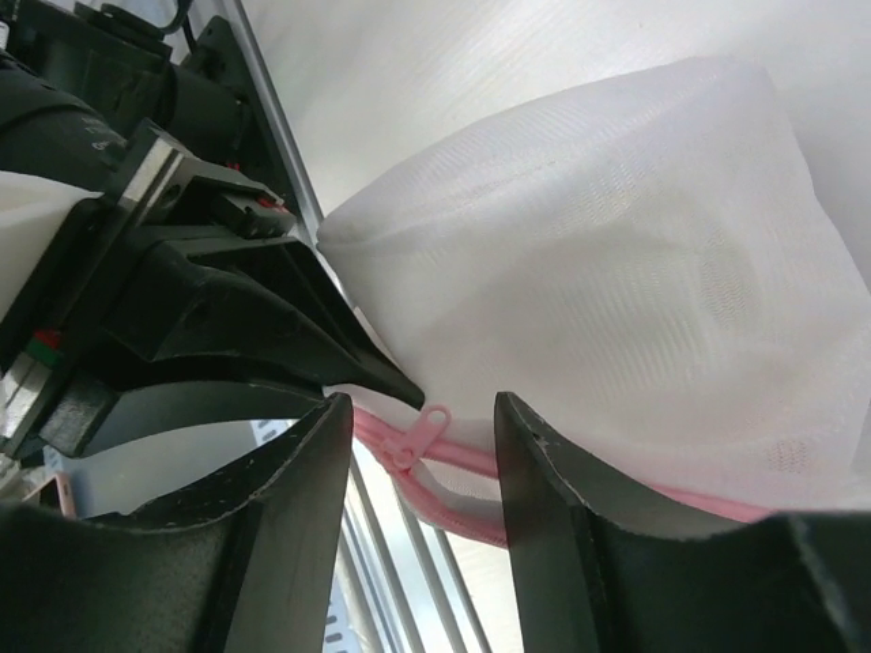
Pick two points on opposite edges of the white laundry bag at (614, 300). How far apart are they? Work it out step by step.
Actual span ≈ 17.0 cm
Opposite edges: (371, 325), (859, 275)
Apparent span = √((859 − 371)² + (325 − 275)²) = 491 px
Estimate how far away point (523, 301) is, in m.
0.173
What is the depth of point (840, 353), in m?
0.179
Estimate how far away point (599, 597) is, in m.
0.061
